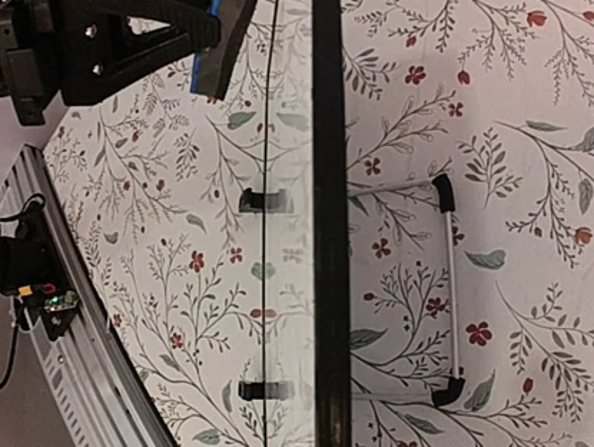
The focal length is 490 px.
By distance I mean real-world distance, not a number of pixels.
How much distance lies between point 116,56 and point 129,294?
0.309m

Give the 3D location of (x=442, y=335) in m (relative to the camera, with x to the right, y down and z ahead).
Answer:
(0.097, 0.076, 0.312)

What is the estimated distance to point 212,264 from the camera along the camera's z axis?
1.408 ft

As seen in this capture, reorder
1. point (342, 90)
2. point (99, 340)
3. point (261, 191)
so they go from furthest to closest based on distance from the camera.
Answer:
point (99, 340) → point (261, 191) → point (342, 90)

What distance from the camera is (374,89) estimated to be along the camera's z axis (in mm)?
373

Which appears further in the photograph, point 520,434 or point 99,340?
point 99,340

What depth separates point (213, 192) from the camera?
44.3cm

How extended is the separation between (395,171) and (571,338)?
0.564 feet

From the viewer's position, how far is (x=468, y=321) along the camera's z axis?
0.305 meters

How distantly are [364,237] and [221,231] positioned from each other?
138mm

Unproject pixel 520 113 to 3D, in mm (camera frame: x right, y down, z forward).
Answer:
(155, -76, 309)

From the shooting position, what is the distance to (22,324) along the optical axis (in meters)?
0.589

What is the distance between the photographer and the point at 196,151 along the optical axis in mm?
465

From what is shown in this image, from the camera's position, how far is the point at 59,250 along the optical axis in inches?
21.84

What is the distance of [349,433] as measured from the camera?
74 mm

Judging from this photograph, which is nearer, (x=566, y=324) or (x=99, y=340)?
(x=566, y=324)

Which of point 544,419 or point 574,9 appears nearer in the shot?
point 544,419

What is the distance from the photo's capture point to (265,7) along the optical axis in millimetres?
456

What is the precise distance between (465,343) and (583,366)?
0.263 ft

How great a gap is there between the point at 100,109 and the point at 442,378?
50.3 centimetres

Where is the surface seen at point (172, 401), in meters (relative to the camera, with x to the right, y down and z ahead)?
(-0.118, 0.166, 0.428)

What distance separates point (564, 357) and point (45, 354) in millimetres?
575

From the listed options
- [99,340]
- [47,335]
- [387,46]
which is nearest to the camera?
[387,46]
